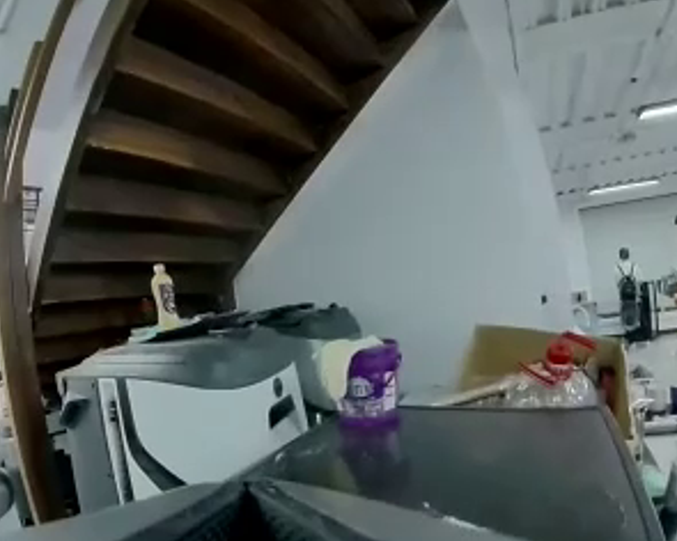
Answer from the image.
nearer the camera? the surface at x=315, y=331 or the surface at x=460, y=395
Reply in plain English.
Between the surface at x=315, y=331 and the surface at x=460, y=395, the one more in the foreground is the surface at x=460, y=395.
How much distance separates the camera from the surface at x=10, y=253, in cm? Roughly is fine. Reply in plain English.
The surface at x=10, y=253 is at a depth of 114 cm.
Assess if the surface at x=402, y=60 is at a larger distance from the camera than the surface at x=83, y=230. Yes or no?
yes
the depth at the surface at x=313, y=237, in cm? Roughly is fine. Reply in plain English.
From where the picture was taken, the surface at x=313, y=237 is about 196 cm away.
What's the 3D distance the surface at x=83, y=230 to the surface at x=313, y=237, in cm? Roughly is fine. Reply in plain English.
A string stretched from the surface at x=83, y=230 to the surface at x=313, y=237 would measure 119 cm.
Range to the surface at x=361, y=232, in cm? Roughly is fine. Reply in plain English.
In this image, the depth of the surface at x=361, y=232 is roughly 184 cm.
